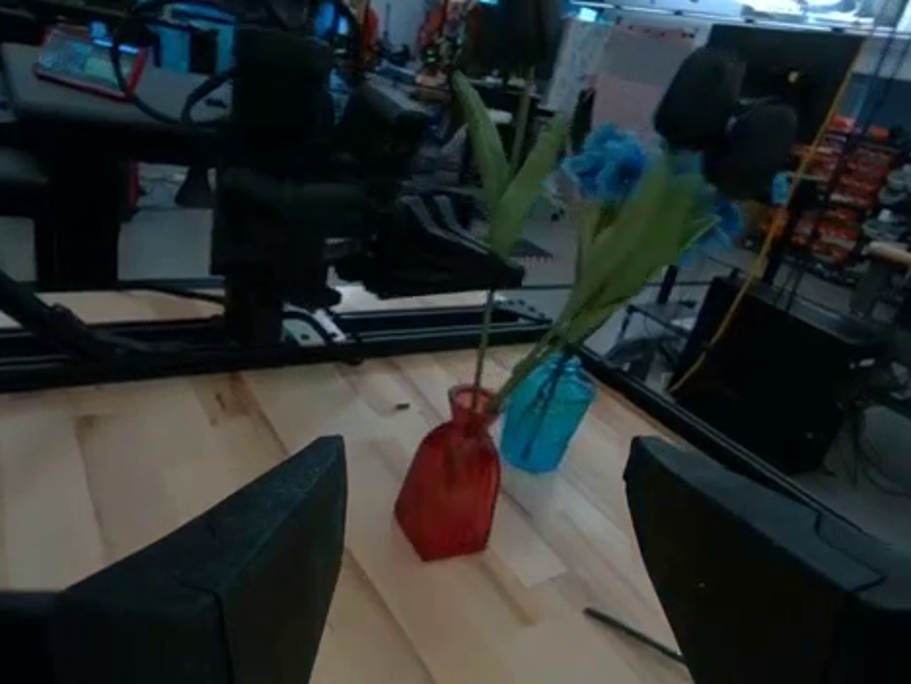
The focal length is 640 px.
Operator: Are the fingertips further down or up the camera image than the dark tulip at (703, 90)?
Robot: down
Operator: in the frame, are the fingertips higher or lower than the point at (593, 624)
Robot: higher
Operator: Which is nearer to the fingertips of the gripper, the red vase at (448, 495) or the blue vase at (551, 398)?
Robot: red vase
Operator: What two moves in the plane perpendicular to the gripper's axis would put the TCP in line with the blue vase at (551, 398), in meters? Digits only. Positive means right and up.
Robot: 0.083, -0.157
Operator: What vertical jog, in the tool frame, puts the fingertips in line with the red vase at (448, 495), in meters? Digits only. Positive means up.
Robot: -0.169
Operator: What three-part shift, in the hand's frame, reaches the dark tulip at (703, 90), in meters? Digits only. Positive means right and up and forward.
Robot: 0.128, 0.069, 0.256
